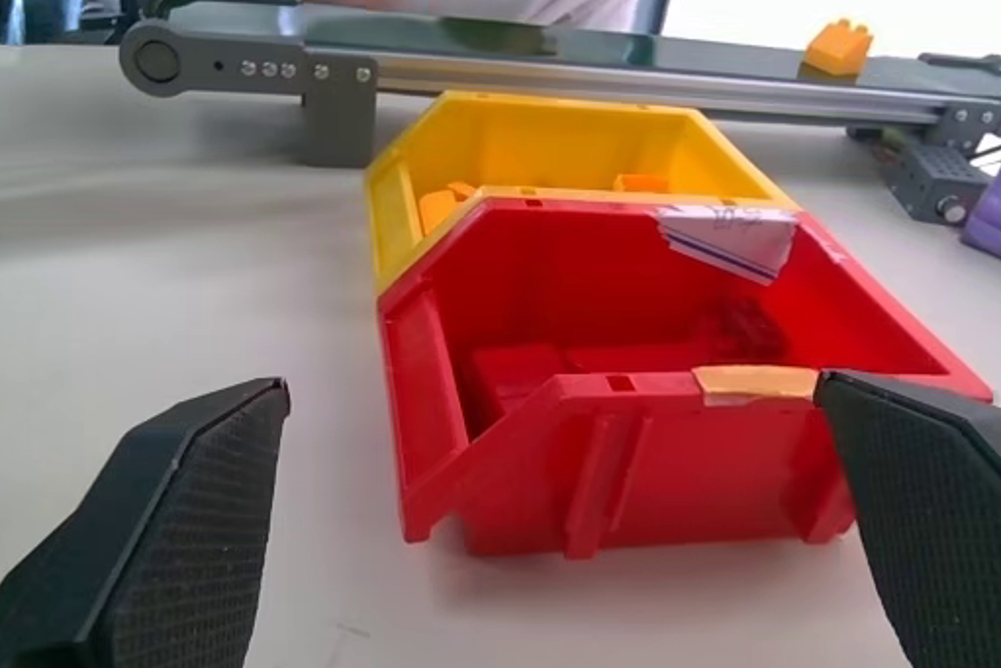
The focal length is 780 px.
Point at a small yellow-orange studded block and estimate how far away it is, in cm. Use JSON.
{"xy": [837, 49], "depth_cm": 55.5}
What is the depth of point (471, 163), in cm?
40.0
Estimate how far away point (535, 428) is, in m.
0.206
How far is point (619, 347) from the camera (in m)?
0.316
